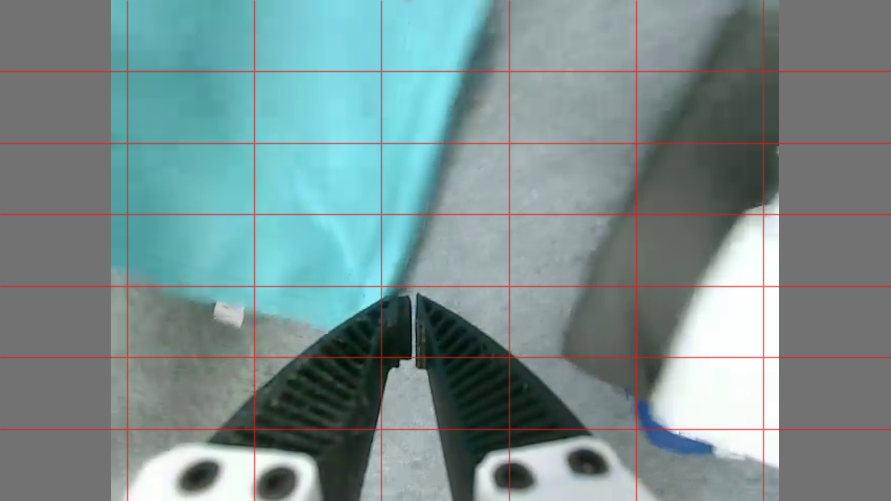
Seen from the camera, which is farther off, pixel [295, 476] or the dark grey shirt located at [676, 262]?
the dark grey shirt located at [676, 262]
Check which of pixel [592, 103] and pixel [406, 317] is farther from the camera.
pixel [592, 103]
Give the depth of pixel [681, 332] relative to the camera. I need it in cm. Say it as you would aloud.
eighteen centimetres
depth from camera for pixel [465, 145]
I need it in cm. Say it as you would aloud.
twenty centimetres
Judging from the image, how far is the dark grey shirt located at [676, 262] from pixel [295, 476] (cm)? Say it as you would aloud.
seventeen centimetres
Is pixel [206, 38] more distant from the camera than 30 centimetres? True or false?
false
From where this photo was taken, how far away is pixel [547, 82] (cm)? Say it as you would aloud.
nineteen centimetres
